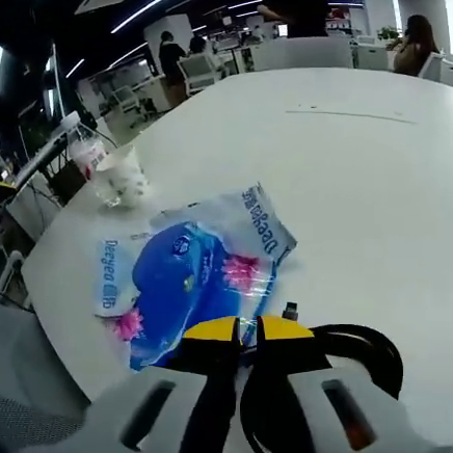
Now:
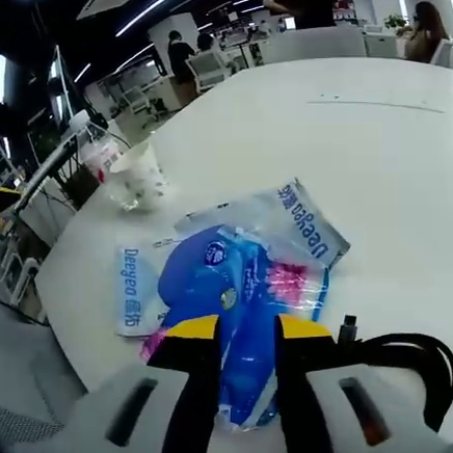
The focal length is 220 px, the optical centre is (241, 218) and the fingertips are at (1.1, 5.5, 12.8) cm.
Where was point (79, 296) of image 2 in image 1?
[62, 284]
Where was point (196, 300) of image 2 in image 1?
[163, 285]
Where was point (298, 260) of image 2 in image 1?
[252, 253]
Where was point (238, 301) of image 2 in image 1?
[195, 285]
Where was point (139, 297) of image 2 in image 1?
[116, 282]
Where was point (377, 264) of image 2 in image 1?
[324, 260]
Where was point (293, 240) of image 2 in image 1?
[249, 236]
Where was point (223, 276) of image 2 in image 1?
[186, 265]
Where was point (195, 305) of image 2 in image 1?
[162, 290]
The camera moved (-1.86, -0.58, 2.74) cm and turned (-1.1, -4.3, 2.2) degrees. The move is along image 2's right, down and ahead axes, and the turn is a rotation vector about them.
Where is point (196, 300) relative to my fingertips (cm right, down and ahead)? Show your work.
Match in image 1: (163, 285)
Lens distortion: small
With the camera's turn undone = (163, 285) rotated by (1.1, 4.3, -2.2) degrees = (184, 281)
Disparity in y = 281 - 300 = -19 px
Pixels from centre = 281 - 218 = 63 px
Depth = (focal length × move down - pixels from centre × move ahead) / disparity = (220 × (-0.58) - 63 × 2.74) / (-19) = (-127.6 - 172.62) / (-19) = -300.22 / (-19) = 15.8 cm
Right of the camera ≈ -3.4 cm
Down from the camera ≈ 6.3 cm
From the fingertips = (right, down, depth) - fingertips = (-3.4, 6.3, 15.8) - (1.1, 5.5, 12.8) = (-4.5, 0.8, 3.0) cm
Between the fingers? no
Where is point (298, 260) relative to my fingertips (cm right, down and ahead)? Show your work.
Match in image 1: (252, 253)
Lens distortion: too large to triangulate
Depth ≈ 16.0 cm
Right of the camera ≈ 4.3 cm
Down from the camera ≈ 3.2 cm
From the fingertips = (right, down, depth) - fingertips = (4.3, 3.2, 16.0) - (1.1, 5.5, 12.8) = (3.2, -2.3, 3.2) cm
Between the fingers? no
